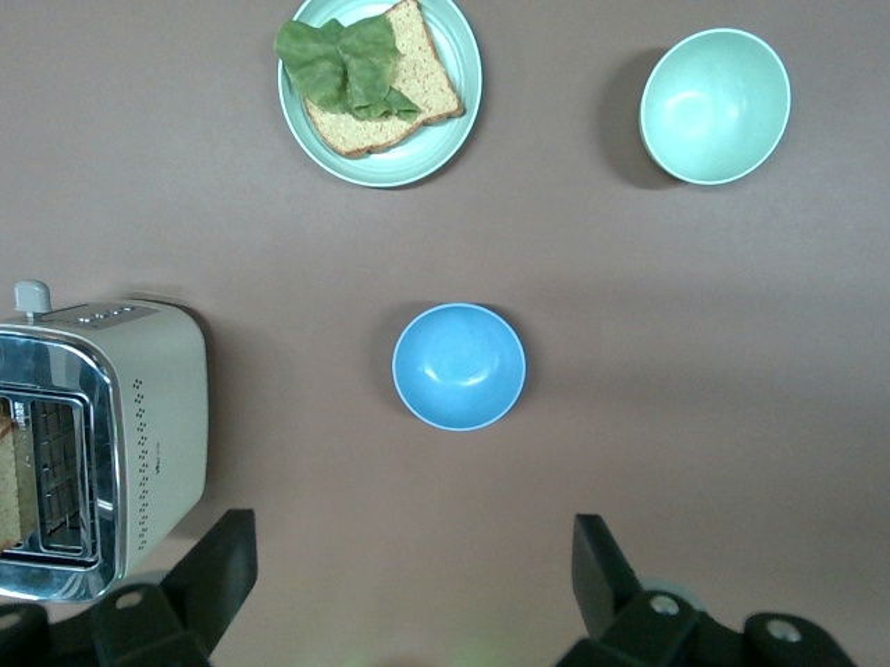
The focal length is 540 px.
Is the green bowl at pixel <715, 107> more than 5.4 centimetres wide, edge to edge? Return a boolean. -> True
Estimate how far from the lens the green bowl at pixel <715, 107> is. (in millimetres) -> Roughly 531 millimetres.
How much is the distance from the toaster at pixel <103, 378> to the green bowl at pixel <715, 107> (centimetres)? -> Roughly 61.5 centimetres.
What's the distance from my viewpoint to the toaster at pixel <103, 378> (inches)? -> Roughly 17.3 inches.
